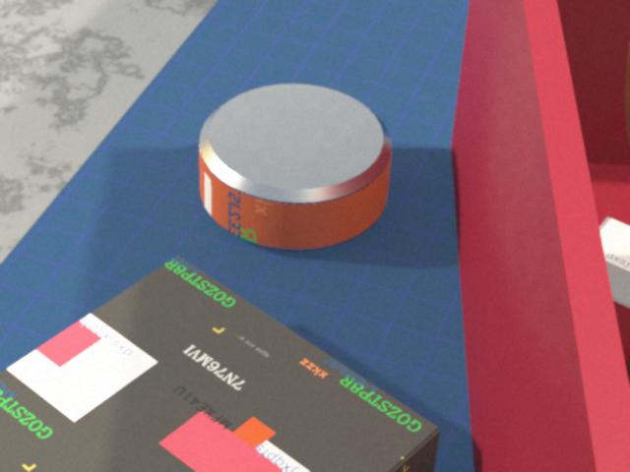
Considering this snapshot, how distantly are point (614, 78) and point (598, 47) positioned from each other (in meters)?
0.02

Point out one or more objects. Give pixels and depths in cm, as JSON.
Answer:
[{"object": "can", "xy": [294, 167], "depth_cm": 61.1}]

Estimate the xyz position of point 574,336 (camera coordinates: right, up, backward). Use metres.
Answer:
(0.063, -0.025, -0.349)

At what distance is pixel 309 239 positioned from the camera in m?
0.61

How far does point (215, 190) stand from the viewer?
0.62 meters

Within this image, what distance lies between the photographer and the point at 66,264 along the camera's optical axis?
0.61m

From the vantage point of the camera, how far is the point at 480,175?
0.56m

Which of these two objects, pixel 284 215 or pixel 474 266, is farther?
pixel 284 215

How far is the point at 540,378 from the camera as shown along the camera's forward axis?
39.4cm

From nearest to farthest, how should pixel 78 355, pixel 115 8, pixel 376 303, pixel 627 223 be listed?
pixel 78 355 → pixel 376 303 → pixel 627 223 → pixel 115 8

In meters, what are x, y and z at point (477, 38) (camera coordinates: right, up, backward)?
(0.067, 0.081, -0.590)

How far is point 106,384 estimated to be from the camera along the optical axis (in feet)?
1.70

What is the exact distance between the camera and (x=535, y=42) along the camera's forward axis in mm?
445

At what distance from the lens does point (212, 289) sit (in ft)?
1.83

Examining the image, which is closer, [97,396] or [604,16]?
[97,396]

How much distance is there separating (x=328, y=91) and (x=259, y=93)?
0.104 ft

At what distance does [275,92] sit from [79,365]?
0.18m

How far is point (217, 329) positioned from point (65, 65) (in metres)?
1.40
